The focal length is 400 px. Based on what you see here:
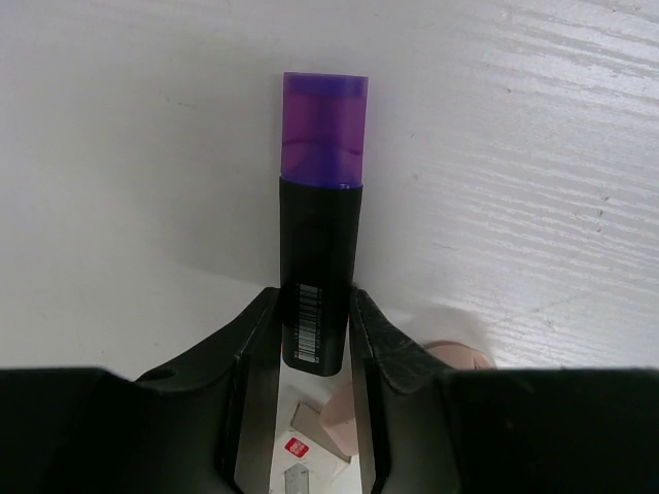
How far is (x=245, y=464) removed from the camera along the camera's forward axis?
3.17 inches

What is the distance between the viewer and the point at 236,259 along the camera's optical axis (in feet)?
0.511

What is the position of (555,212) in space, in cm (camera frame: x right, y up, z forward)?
(7.1, 1.3, 12.8)

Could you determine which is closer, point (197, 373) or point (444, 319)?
point (197, 373)

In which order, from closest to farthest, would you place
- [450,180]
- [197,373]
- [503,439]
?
1. [503,439]
2. [197,373]
3. [450,180]

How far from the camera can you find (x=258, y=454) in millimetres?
94

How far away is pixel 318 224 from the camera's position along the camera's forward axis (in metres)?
0.128

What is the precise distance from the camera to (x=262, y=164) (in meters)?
0.141

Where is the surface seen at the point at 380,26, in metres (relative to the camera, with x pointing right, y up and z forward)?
(0.014, 0.067, 0.119)

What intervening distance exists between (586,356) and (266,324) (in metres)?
0.116

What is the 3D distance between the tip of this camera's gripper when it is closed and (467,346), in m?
0.060

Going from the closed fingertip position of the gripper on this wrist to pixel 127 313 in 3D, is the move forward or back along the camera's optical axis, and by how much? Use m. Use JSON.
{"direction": "forward", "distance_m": 0.026}

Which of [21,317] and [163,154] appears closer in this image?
[163,154]

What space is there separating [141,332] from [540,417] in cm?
18.0

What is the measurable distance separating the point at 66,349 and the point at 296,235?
0.459ft

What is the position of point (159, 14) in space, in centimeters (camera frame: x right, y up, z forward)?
(-5.6, 7.7, 12.9)

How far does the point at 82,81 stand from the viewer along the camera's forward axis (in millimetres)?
142

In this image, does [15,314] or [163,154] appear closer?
[163,154]

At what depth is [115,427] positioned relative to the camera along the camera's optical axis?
0.040 m

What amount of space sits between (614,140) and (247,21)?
0.117 metres

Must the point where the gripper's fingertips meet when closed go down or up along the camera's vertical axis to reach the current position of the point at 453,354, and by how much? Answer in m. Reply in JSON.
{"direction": "down", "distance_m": 0.021}

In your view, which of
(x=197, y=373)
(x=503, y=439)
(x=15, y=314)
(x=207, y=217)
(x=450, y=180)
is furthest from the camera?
(x=15, y=314)

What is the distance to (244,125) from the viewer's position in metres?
0.137

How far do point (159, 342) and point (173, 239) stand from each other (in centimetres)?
5.1

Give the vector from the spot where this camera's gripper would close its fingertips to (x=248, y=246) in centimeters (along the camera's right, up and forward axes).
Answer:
(-2.6, 1.9, 0.3)

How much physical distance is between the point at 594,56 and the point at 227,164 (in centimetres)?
11.8

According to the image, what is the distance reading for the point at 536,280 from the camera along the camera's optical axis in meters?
0.137
